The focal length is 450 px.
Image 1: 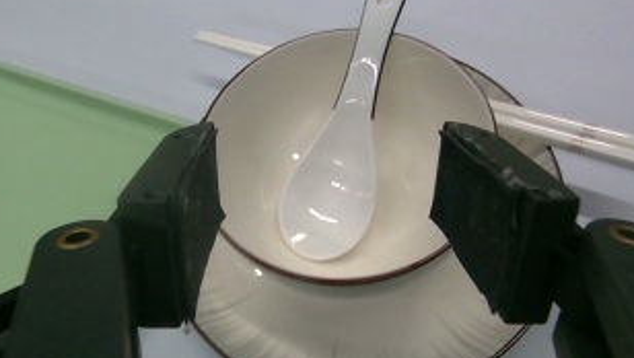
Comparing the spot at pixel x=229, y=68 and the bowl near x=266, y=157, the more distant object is the spot at pixel x=229, y=68.
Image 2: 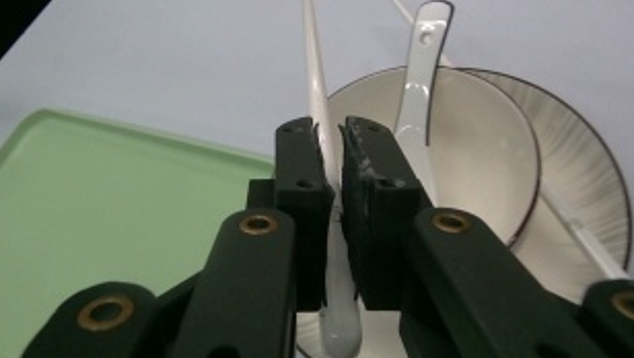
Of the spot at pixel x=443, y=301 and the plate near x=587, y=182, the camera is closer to the spot at pixel x=443, y=301.
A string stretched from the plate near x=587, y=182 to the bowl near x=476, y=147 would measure 5 cm.
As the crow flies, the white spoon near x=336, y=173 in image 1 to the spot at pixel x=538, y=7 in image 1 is 19 cm.
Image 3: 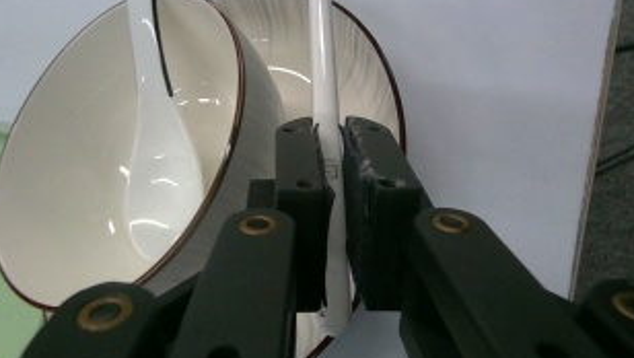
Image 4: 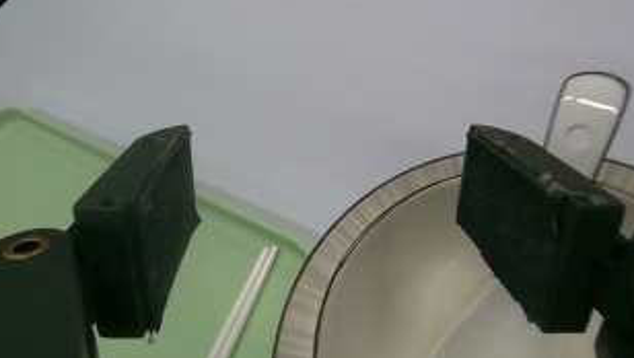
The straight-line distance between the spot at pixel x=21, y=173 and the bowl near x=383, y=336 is 34 cm.
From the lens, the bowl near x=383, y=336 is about 16 cm away.
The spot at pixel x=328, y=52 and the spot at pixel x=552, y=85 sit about 14 cm from each other.
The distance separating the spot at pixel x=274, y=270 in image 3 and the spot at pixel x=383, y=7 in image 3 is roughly 17 cm.
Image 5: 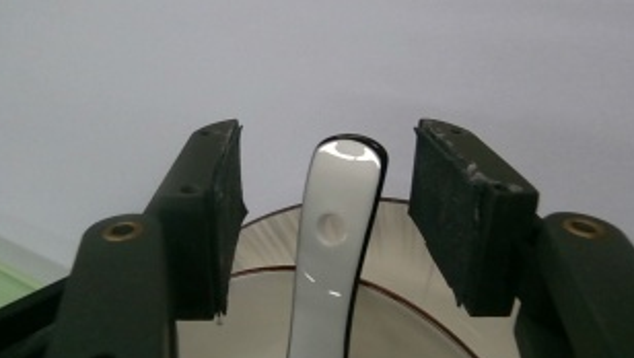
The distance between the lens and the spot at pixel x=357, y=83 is 21 cm.
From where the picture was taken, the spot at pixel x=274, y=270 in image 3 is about 6 cm away.
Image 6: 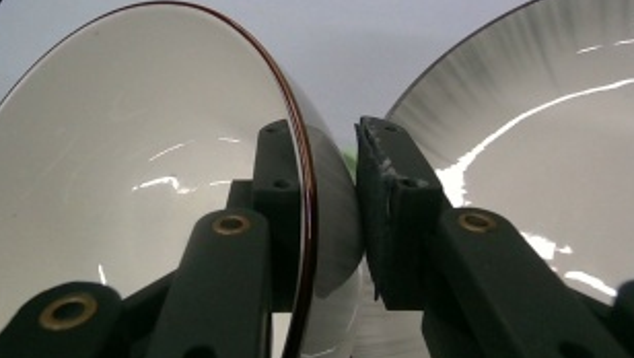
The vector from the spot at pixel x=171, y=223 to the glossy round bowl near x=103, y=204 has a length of 3 cm.
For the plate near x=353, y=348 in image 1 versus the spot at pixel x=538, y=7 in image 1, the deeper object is the spot at pixel x=538, y=7 in image 1.
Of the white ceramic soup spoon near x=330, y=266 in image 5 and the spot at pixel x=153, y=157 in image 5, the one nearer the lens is the white ceramic soup spoon near x=330, y=266 in image 5.
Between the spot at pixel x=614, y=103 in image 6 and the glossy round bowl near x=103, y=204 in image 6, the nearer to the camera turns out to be the spot at pixel x=614, y=103 in image 6.
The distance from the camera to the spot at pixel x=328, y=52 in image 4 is 30 cm.
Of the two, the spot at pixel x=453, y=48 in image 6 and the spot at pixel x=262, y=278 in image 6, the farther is the spot at pixel x=453, y=48 in image 6.
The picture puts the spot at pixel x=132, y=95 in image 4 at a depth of 36 cm.
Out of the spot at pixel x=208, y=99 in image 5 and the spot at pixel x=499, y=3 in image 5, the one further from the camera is the spot at pixel x=208, y=99 in image 5.
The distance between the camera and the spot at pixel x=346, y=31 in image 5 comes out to 23 cm.
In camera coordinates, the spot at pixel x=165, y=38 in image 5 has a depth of 28 cm.
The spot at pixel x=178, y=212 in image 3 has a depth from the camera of 17 cm.
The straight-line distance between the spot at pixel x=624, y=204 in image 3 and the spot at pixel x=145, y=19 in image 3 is 80 cm.
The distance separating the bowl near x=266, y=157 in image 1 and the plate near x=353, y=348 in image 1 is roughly 9 cm.
